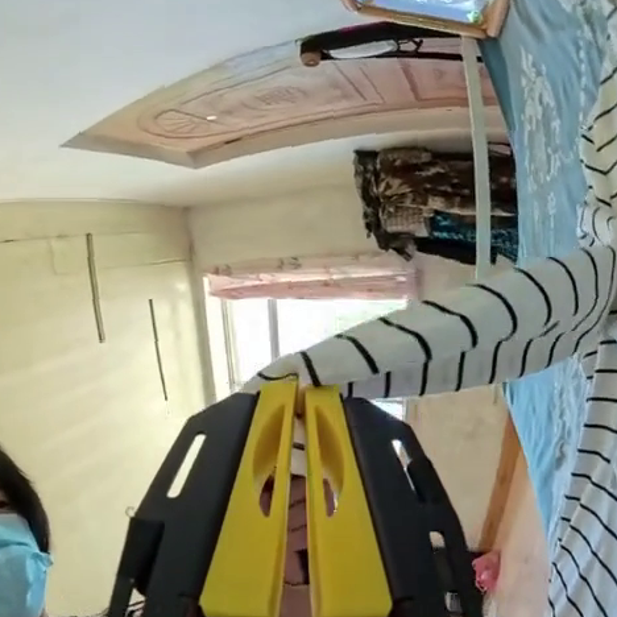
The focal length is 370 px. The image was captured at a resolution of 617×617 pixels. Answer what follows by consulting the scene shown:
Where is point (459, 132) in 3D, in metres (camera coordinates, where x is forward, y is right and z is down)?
(1.952, 0.848, -1.031)

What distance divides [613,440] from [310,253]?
339.2cm

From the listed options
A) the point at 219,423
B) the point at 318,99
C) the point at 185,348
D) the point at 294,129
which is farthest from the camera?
the point at 185,348

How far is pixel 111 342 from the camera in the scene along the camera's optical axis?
9.638ft

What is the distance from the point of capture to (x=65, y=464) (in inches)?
92.06

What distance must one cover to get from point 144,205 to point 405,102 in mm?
2580

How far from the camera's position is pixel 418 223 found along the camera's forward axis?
2381 millimetres

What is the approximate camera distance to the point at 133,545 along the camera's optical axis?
0.191 feet

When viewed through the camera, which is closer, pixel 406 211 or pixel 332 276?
pixel 406 211

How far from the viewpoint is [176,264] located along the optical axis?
3.753 meters

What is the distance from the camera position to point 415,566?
5.7 centimetres

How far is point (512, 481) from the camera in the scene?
3324 millimetres

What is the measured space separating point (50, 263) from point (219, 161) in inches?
58.12

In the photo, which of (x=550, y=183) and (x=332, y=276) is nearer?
(x=550, y=183)

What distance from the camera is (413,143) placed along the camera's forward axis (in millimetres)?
2224

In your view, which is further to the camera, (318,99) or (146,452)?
(146,452)

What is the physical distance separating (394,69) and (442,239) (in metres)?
1.426

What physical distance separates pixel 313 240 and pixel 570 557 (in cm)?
339.2

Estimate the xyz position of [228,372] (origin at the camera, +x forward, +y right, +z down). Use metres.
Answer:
(4.195, -0.927, 0.724)

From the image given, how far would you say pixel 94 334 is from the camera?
2.783 metres

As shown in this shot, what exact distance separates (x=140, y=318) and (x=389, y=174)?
96.61 inches

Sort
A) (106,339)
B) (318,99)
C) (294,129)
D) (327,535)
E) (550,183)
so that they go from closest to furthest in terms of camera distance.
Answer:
(327,535) < (550,183) < (318,99) < (294,129) < (106,339)

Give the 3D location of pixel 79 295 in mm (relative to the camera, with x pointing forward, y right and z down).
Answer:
(2679, -1832, -177)
